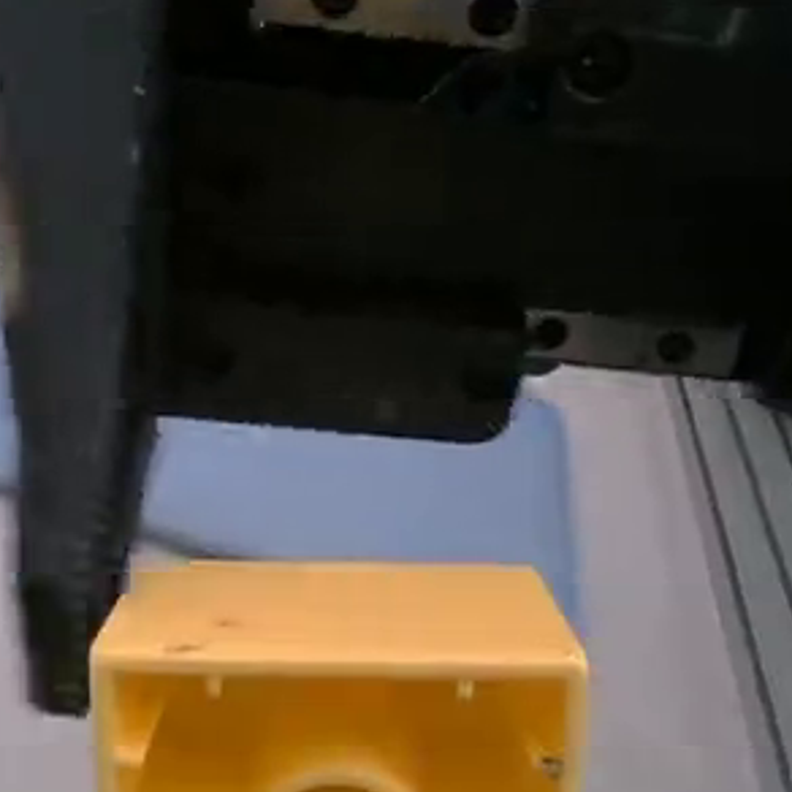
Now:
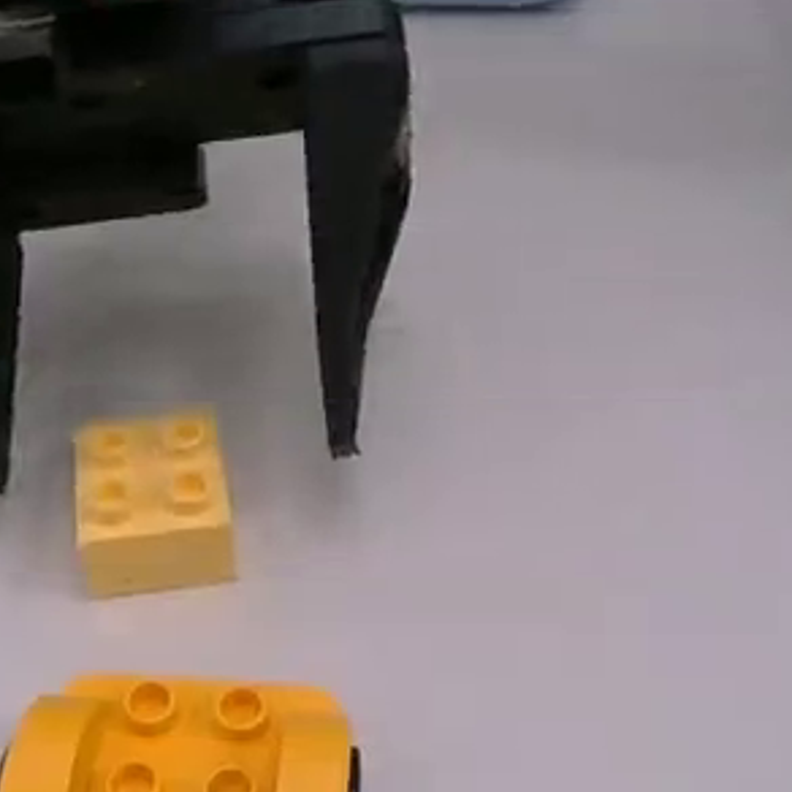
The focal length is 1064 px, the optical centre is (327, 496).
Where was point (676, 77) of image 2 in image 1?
[607, 768]
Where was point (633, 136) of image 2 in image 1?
out of view
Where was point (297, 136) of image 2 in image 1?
hidden
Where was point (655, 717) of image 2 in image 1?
out of view
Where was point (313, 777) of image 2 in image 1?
out of view
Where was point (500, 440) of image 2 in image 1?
out of view
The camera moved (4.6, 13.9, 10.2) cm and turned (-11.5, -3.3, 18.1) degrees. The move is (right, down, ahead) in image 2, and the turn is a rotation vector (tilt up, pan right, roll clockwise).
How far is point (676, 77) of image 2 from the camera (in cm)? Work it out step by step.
Same point in image 1: (607, 768)
Lens distortion: small
Corrected for the turn = (607, 768) rotated by (11.5, 3.3, -18.1) degrees = (703, 447)
Disparity in y = 447 - 77 = 370 px
Pixels from centre = 447 - 496 = -49 px
Depth = (focal length * move down - pixels from centre * move ahead) / disparity = (1064 * 13.9 - (-49) * 10.2) / 370 = (14789.6 - (-499.8)) / 370 = 15289.4 / 370 = 41.3 cm
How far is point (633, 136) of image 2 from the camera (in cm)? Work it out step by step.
Same point in image 1: out of view, so can't triangulate
Depth by eye ≈ 37.6 cm
